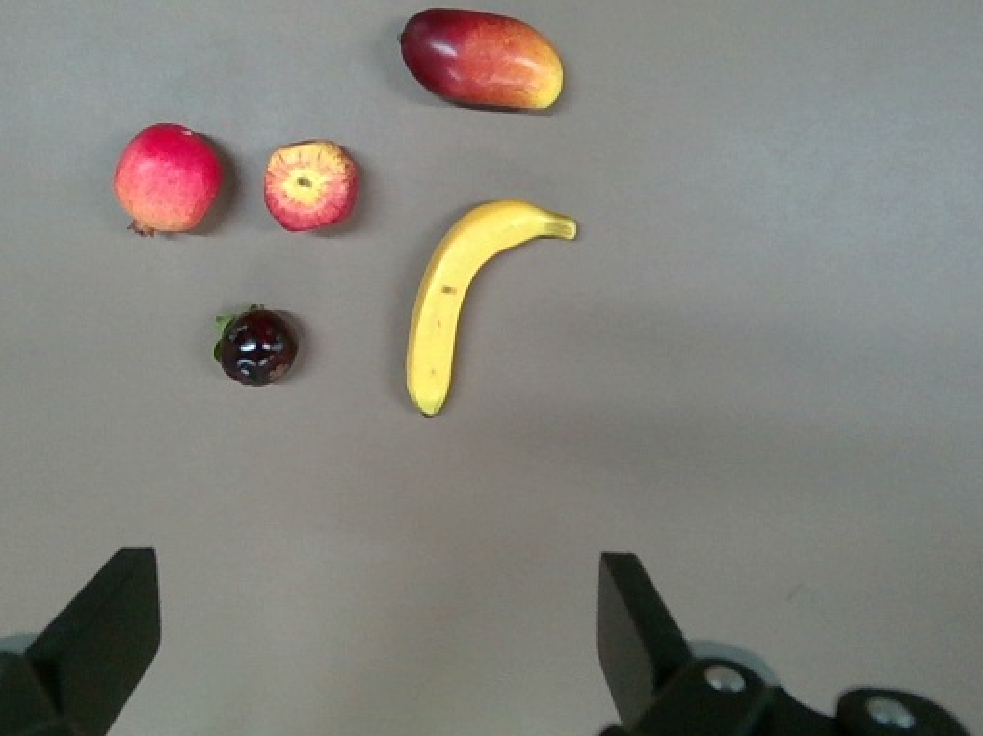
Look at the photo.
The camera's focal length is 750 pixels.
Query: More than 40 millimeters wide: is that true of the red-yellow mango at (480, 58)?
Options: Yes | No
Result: Yes
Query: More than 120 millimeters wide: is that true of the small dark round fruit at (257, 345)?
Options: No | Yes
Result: No
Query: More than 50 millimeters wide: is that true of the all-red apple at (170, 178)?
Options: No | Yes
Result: Yes
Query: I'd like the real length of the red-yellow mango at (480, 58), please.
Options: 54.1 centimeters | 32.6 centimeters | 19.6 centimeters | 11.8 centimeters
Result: 11.8 centimeters
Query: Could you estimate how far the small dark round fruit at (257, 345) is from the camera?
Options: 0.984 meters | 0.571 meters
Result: 0.571 meters
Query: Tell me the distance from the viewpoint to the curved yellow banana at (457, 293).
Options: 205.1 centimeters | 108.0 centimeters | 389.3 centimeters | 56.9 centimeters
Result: 56.9 centimeters
